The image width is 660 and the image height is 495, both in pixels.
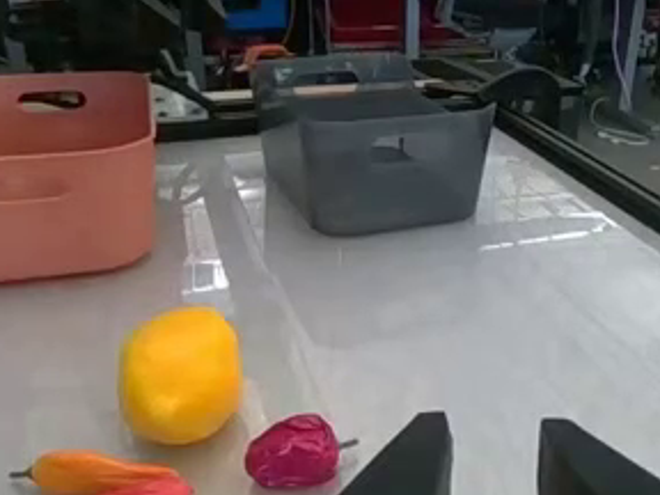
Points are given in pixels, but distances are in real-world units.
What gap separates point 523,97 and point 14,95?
48.7 centimetres

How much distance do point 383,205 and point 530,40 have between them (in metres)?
4.260

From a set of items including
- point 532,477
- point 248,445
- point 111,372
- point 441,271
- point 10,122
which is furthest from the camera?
point 10,122

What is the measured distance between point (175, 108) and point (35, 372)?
1.346 feet

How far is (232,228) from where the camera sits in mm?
529

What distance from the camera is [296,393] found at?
352 mm

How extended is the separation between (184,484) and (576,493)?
22.8 cm

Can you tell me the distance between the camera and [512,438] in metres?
0.313

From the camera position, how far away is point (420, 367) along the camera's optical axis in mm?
366

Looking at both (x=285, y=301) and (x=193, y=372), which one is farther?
(x=285, y=301)

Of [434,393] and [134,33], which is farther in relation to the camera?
[134,33]

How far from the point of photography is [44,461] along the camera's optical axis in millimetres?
294

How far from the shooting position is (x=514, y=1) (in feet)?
14.069

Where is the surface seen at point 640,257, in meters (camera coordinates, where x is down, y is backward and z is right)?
(0.006, -0.474, 0.207)

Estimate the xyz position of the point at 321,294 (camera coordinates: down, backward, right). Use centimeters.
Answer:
(2.8, -43.9, -0.3)

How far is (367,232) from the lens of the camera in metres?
0.511

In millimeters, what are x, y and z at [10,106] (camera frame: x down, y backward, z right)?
(-101, -593, -232)

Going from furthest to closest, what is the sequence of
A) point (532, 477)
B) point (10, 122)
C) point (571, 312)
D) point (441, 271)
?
point (10, 122) → point (441, 271) → point (571, 312) → point (532, 477)

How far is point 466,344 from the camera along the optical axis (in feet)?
1.261

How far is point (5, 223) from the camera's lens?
0.436 metres

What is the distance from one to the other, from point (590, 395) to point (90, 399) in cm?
23.4

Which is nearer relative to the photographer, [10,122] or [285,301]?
[285,301]

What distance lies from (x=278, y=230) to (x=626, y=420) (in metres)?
0.279
